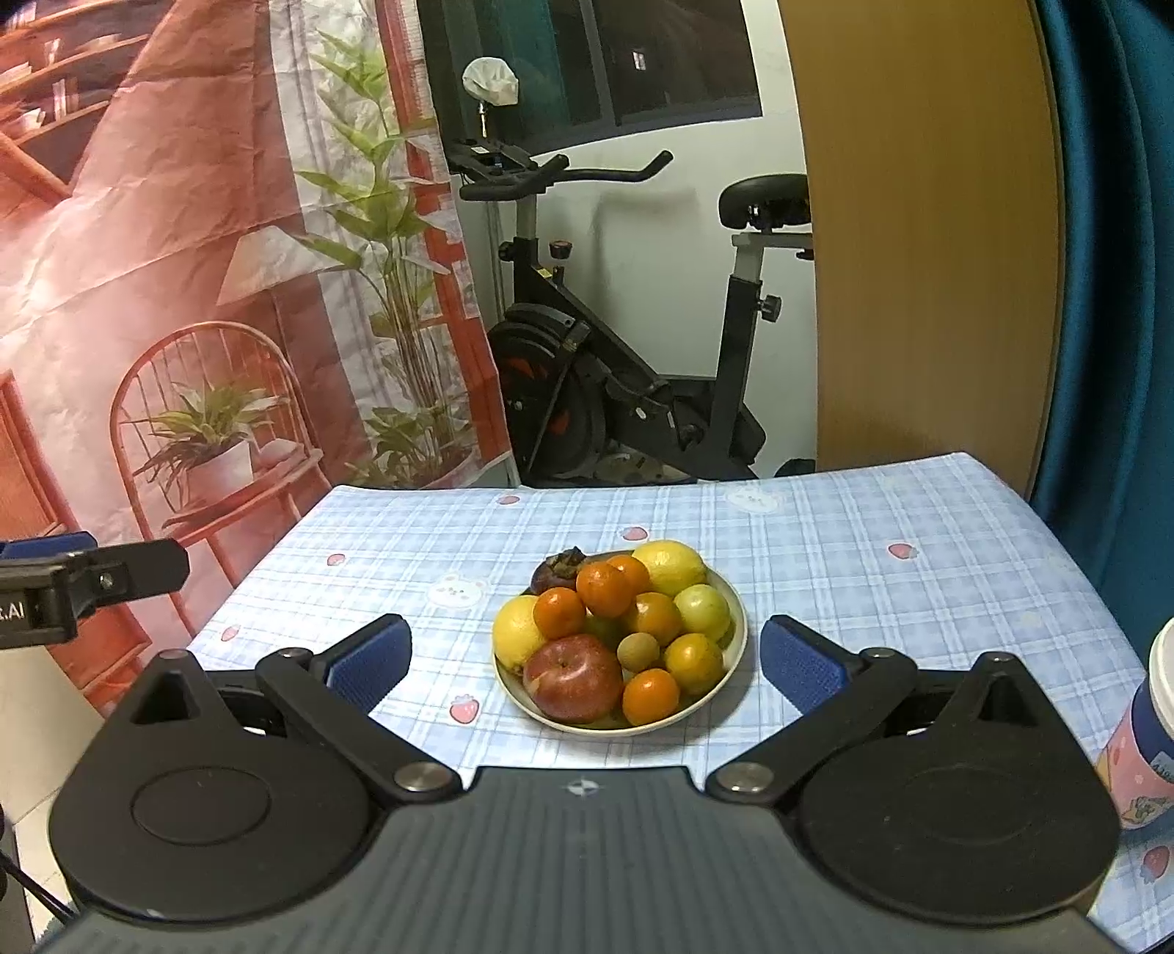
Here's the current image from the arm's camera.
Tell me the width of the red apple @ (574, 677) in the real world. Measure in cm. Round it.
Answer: Roughly 6 centimetres
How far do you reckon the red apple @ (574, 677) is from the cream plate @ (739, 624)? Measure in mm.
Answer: Roughly 138 millimetres
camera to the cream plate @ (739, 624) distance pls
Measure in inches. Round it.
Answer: Roughly 15 inches
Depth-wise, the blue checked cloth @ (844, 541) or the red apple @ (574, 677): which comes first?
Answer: The red apple
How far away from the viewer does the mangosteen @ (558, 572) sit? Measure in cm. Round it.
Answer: Roughly 43 centimetres
